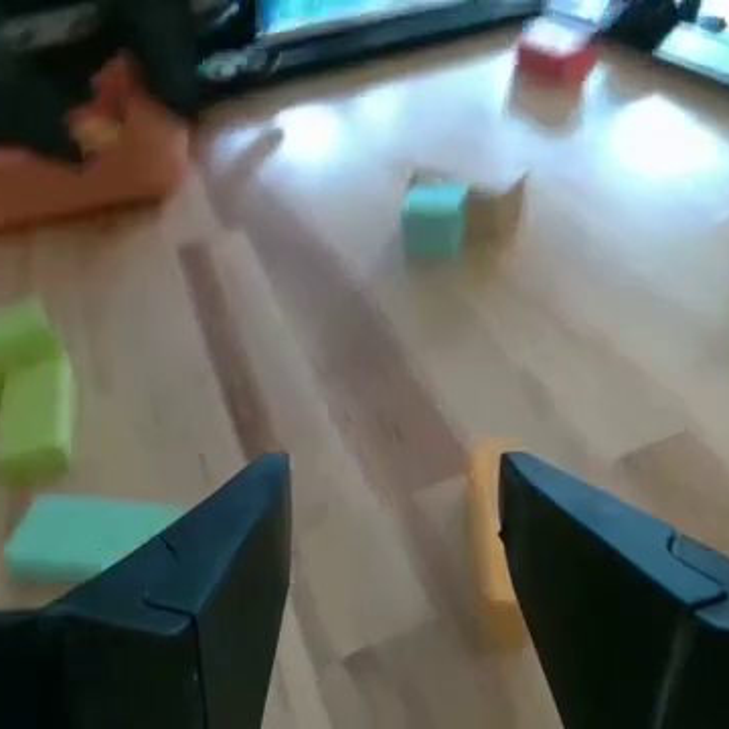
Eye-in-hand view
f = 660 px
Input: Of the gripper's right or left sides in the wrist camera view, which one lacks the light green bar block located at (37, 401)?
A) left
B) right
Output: B) right
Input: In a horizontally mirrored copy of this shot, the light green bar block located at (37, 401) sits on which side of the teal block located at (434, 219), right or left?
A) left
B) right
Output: B) right
